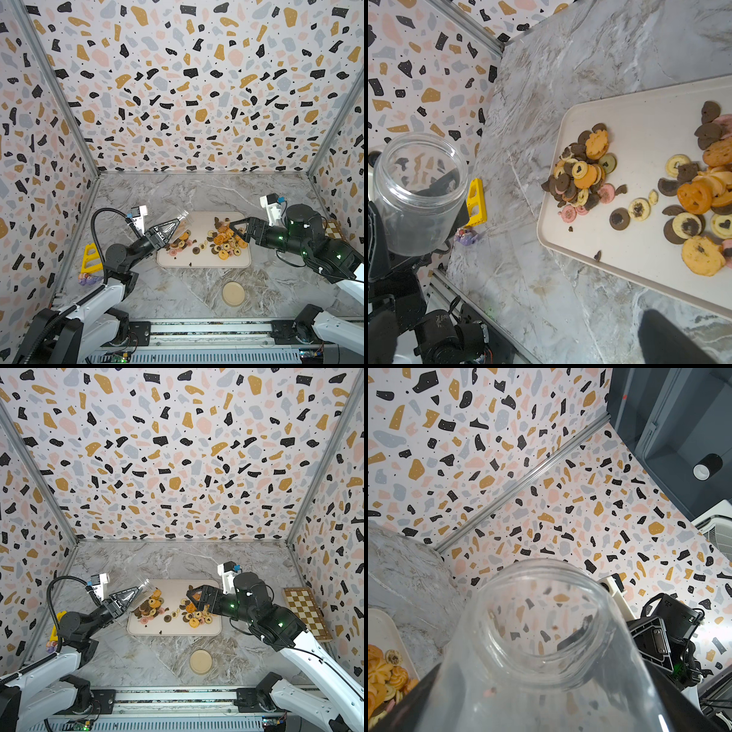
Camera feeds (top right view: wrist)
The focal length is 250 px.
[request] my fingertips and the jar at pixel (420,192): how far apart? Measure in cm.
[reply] 16 cm.
